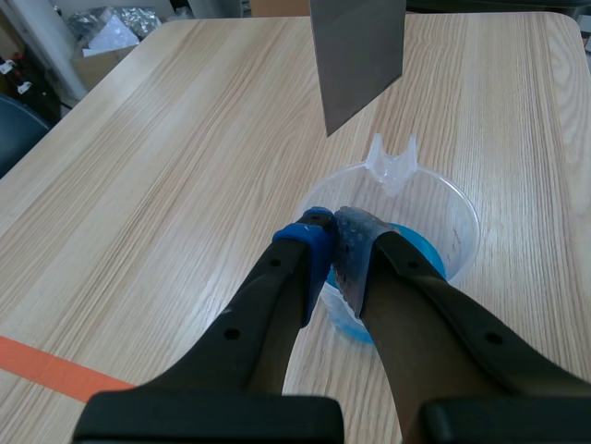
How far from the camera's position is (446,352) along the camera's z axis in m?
0.069

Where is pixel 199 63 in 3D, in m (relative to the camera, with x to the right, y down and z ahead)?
(-0.141, -0.233, 0.509)

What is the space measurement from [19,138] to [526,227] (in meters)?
0.558

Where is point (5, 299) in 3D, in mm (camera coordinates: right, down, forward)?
(-251, 60, 307)

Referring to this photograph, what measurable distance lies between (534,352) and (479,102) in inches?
14.52

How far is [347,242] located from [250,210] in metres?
0.222

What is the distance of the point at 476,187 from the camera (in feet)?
0.988

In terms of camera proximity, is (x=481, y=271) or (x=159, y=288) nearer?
(x=481, y=271)

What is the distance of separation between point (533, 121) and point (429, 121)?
9.3cm

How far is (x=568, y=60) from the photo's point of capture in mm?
384

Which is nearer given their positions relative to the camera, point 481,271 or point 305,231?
point 305,231

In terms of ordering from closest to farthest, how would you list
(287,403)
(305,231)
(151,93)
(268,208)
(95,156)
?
(287,403) → (305,231) → (268,208) → (95,156) → (151,93)

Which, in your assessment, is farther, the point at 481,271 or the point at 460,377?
the point at 481,271

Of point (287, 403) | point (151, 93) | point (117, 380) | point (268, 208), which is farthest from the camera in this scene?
point (151, 93)

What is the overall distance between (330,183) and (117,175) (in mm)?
274

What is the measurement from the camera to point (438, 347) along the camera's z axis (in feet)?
0.232

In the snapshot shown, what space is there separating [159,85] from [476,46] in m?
0.404

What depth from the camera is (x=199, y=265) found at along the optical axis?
0.298 metres

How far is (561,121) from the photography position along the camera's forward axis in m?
0.331

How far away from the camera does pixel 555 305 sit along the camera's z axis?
23.4 centimetres

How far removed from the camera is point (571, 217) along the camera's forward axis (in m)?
0.270

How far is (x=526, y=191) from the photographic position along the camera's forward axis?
0.956ft

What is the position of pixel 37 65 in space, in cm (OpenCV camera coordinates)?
(-140.2, -87.7, 192.9)
